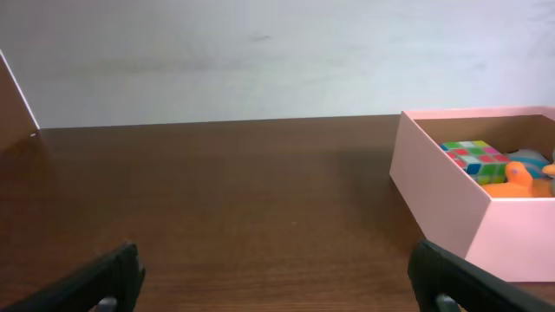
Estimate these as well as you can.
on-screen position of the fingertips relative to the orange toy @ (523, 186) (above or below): Below.
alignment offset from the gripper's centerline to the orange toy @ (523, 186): 24.8 cm right / 7.9 cm down.
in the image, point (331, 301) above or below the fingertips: Below.
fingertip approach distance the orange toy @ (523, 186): 17.0 cm.
